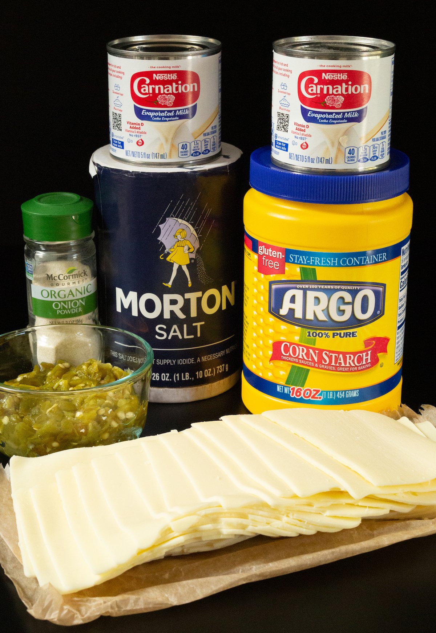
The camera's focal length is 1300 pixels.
> To pick up the second carnation evaporated milk can at [332, 102], how wide is it across, in mm? Leave out the unit.
63
> For a two-finger grasp, how wide is the green jar cap, in mm? Leave out the unit.
41
> Please tell me the depth of the blue plastic lid at [328, 181] as seen from the camera. In mm, please. Leave out the unit.
696
> Tell me how long the blue plastic lid at [328, 181] is, end to end. In mm, please. Leave out the unit.
85
